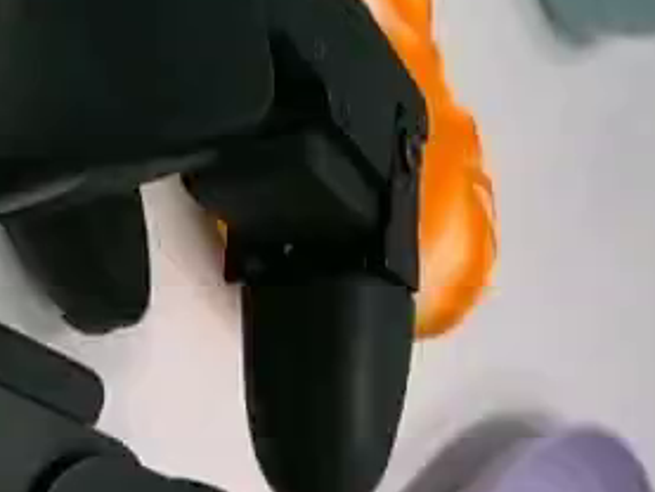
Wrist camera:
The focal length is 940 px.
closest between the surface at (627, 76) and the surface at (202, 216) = The surface at (202, 216).
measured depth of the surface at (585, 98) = 36.9 cm.
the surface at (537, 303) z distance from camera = 34.2 cm.
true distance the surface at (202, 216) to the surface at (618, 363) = 23.8 cm.
